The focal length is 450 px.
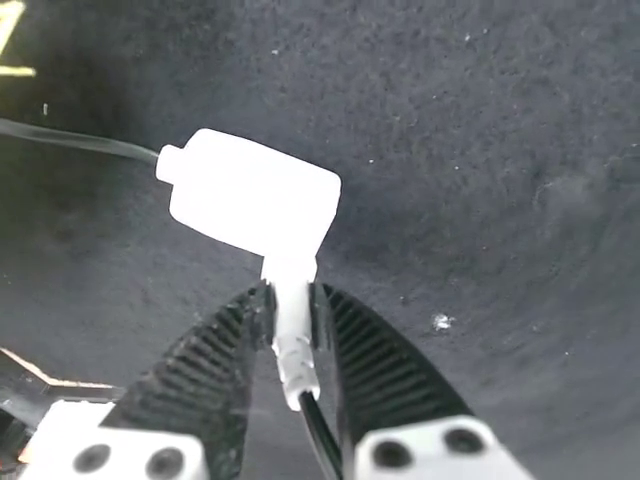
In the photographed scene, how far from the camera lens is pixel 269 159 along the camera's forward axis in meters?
0.14

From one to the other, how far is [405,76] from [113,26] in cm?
8.3

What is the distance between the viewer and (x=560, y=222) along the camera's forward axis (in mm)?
144

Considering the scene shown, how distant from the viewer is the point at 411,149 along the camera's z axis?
13.7cm

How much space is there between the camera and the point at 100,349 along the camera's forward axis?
0.22 metres

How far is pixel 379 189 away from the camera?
0.15 meters

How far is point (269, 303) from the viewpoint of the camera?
0.385ft

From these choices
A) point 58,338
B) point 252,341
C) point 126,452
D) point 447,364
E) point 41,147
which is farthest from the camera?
point 58,338

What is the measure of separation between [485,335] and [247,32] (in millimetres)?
136

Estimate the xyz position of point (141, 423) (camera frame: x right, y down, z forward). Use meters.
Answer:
(-0.029, 0.031, 0.075)

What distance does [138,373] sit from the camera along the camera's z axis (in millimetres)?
224

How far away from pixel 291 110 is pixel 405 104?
0.109 feet

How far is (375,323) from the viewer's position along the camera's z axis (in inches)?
4.14

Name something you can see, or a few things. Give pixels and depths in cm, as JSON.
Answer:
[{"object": "white plug", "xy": [295, 345], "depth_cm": 11.8}]

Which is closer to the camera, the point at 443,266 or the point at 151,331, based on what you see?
the point at 443,266

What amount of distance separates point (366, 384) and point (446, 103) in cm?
8.1

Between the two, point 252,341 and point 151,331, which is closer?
point 252,341

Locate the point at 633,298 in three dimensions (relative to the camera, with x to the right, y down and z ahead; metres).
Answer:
(0.110, 0.022, 0.157)
